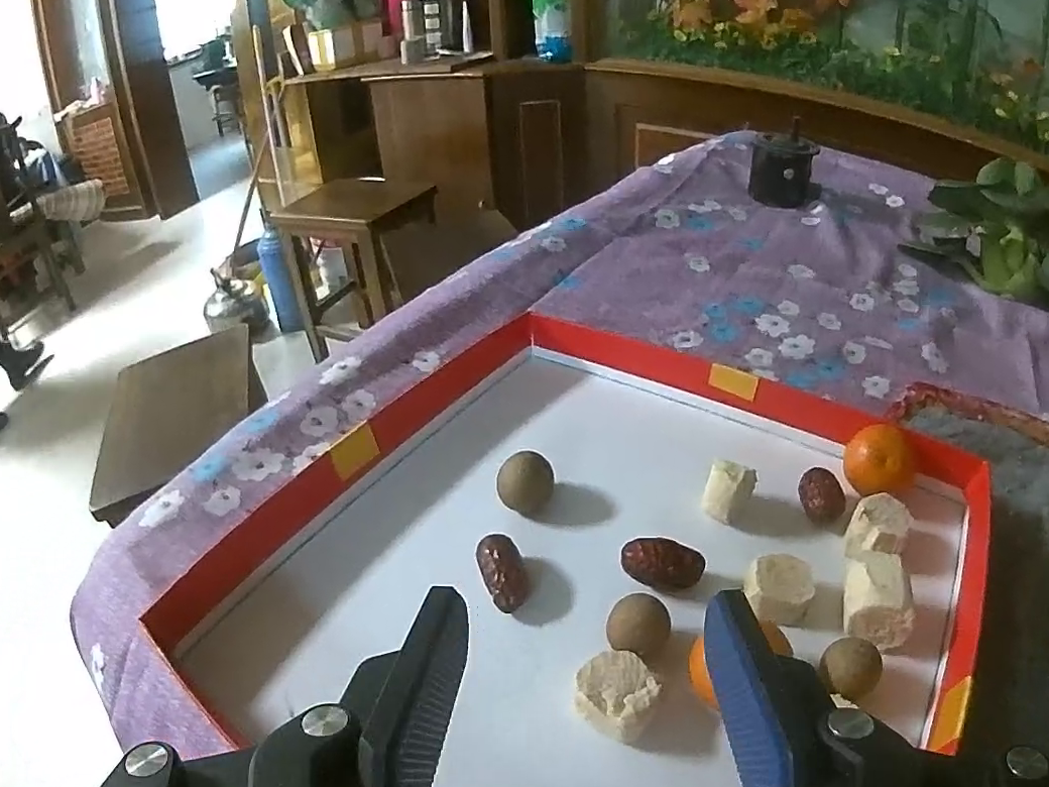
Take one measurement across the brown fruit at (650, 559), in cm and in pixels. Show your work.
True size ≈ 3.1 cm
Edges: (621, 549), (701, 576)
Size in pixels = √((701 - 621)² + (576 - 549)²) = 84 px
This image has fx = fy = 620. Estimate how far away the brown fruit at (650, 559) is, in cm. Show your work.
Depth = focal length · true size / size in pixels = 620 · 3.1 / 84 = 22.9 cm
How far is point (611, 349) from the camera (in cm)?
33.2
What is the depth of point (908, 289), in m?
0.43
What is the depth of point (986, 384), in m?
0.35
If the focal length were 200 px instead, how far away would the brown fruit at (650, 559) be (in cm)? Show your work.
Depth = focal length · true size / size in pixels = 200 · 3.1 / 84 = 7.4 cm
